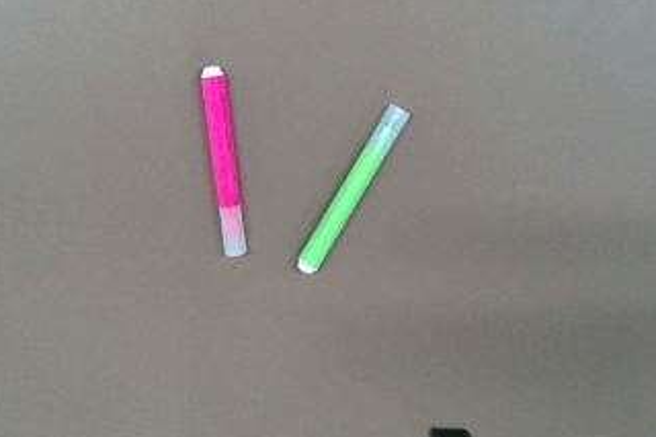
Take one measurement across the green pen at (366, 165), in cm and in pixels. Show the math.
True size ~ 13.3 cm
Endpoints: (303, 272), (401, 108)
Size in pixels = sqrt((401 - 303)**2 + (272 - 108)**2) = 191 px
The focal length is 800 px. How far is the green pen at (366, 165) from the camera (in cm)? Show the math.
Depth = focal length * true size / size in pixels = 800 * 13.3 / 191 = 55.7 cm
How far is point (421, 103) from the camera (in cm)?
55.1
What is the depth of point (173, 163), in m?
0.558
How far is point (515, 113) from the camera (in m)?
0.551
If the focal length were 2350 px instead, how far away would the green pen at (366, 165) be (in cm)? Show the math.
Depth = focal length * true size / size in pixels = 2350 * 13.3 / 191 = 163.6 cm
